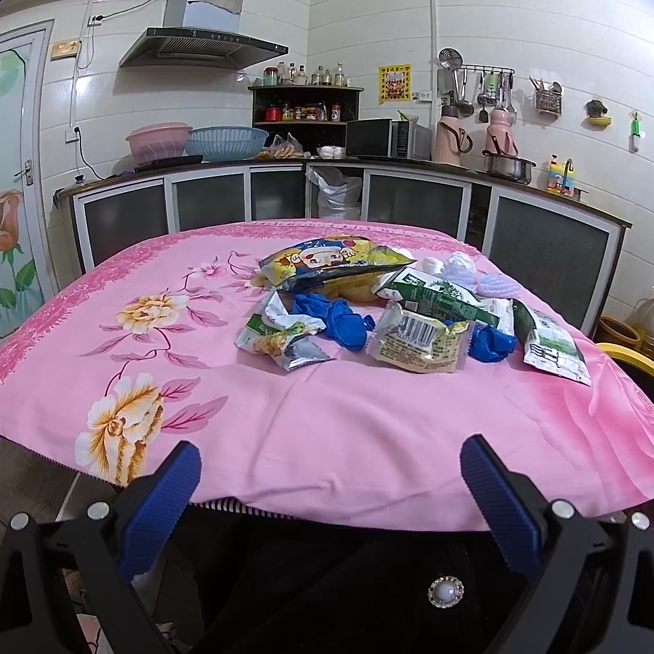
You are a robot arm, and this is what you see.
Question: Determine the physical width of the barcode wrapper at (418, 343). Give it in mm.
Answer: 46 mm

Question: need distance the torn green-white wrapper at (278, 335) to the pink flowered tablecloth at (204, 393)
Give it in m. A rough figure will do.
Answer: 0.07 m

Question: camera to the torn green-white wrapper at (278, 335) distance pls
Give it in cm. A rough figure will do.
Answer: 24 cm

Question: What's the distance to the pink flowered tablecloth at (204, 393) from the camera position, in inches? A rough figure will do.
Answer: 9 in

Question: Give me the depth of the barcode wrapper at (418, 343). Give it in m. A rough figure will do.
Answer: 0.24 m

